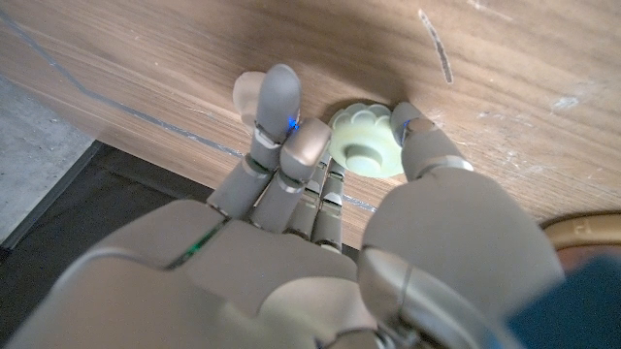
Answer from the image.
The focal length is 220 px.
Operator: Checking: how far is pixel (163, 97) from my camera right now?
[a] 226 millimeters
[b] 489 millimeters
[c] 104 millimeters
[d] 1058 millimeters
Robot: a
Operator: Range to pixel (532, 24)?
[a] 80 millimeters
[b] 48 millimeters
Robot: a
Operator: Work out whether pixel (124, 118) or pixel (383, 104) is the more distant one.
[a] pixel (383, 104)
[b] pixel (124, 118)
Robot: b
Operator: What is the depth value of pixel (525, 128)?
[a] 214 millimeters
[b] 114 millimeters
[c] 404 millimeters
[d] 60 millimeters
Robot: b
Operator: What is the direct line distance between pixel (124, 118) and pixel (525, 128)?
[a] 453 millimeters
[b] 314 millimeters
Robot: a
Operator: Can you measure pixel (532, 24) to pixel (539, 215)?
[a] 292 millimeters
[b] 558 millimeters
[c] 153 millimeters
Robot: c
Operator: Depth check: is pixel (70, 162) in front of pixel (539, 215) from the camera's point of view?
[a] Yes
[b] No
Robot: b
